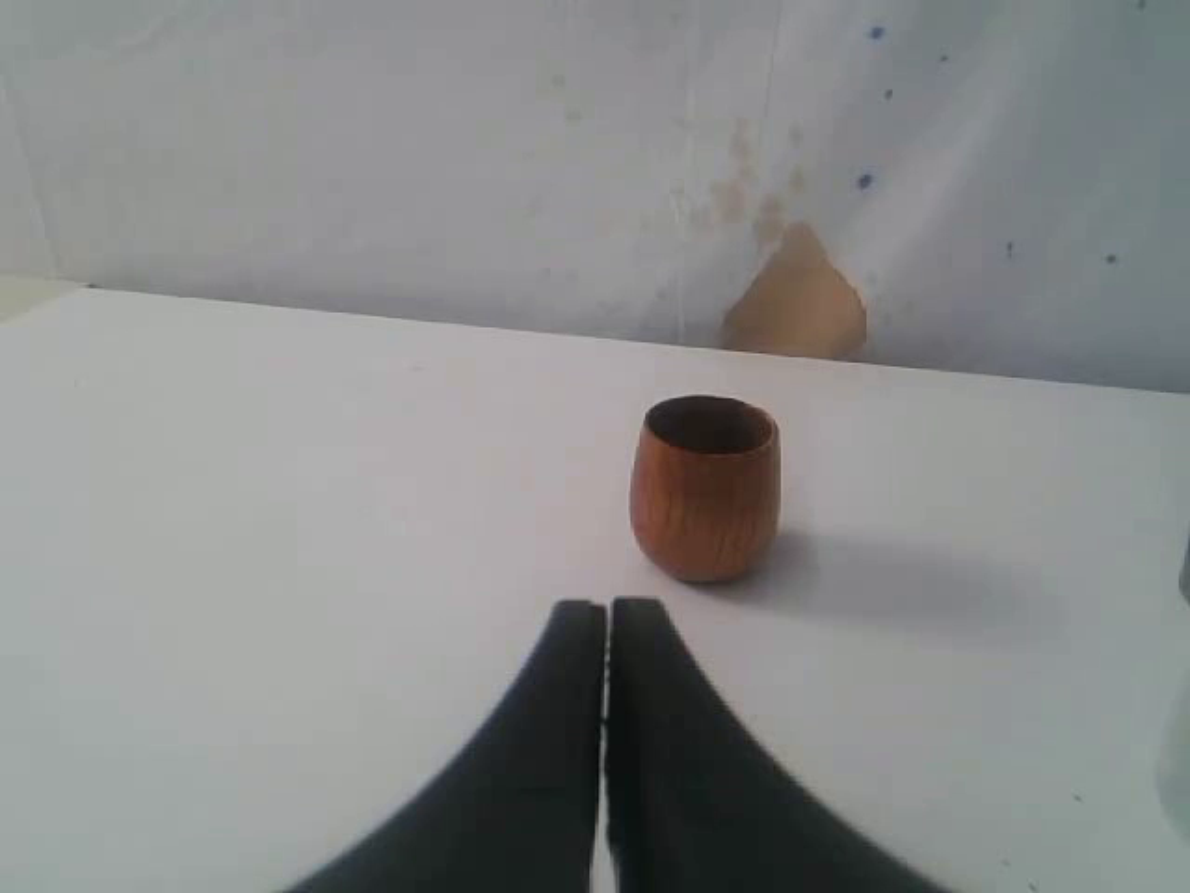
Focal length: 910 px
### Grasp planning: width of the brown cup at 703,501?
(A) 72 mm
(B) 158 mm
A

